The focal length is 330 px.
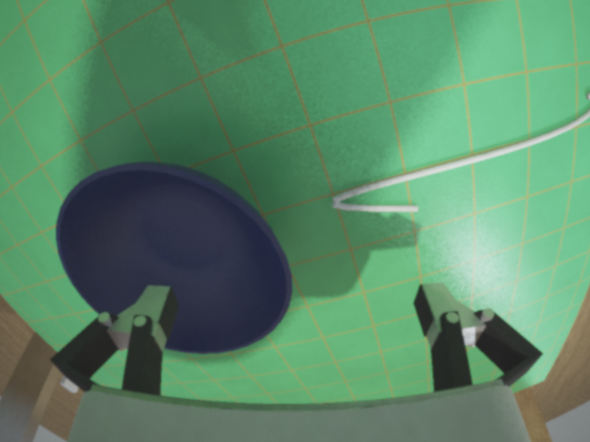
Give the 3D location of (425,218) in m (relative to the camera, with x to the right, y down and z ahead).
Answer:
(0.082, -0.002, 0.197)

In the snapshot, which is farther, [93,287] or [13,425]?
[13,425]

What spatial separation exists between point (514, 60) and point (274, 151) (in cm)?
14.5

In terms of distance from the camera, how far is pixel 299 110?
6.31 inches

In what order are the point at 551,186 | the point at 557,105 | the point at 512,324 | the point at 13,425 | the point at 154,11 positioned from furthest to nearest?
the point at 13,425, the point at 512,324, the point at 551,186, the point at 557,105, the point at 154,11

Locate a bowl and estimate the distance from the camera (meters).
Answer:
(177, 250), 0.206 meters

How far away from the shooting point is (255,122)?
0.164 metres

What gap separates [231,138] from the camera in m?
0.169

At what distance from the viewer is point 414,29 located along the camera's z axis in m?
0.135

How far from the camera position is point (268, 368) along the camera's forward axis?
0.963 feet

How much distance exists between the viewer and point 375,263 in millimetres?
217

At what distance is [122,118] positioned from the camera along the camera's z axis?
16.0cm

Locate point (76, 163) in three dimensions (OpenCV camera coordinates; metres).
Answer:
(-0.137, -0.036, 0.174)

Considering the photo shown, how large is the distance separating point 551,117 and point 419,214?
108mm

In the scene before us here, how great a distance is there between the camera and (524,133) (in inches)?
6.37

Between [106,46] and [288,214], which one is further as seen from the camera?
[288,214]

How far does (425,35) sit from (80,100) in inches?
7.40

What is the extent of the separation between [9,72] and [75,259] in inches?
5.04
